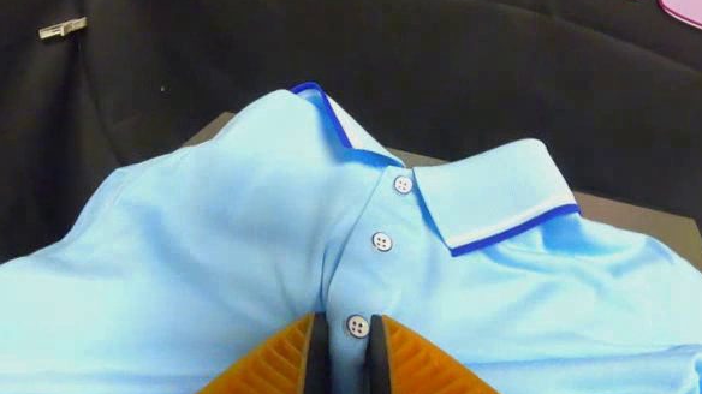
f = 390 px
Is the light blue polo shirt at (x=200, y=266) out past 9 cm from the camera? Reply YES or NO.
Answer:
YES.
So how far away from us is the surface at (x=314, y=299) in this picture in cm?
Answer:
16.4 cm.
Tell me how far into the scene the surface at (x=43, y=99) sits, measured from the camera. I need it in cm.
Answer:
60.9 cm.
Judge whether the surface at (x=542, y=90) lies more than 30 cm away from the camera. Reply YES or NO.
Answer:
YES.
